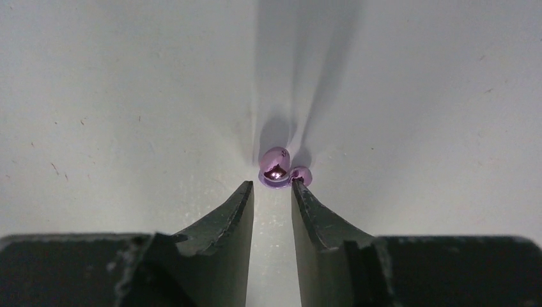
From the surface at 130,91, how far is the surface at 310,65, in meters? Close to 0.089 m.
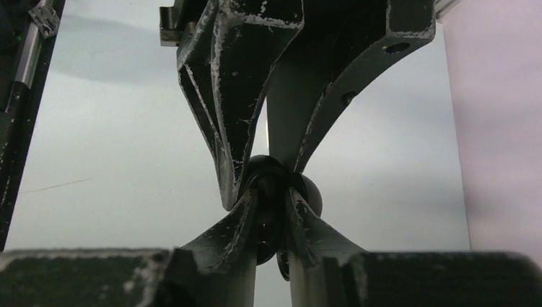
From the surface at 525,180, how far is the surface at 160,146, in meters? Close to 0.573 m.
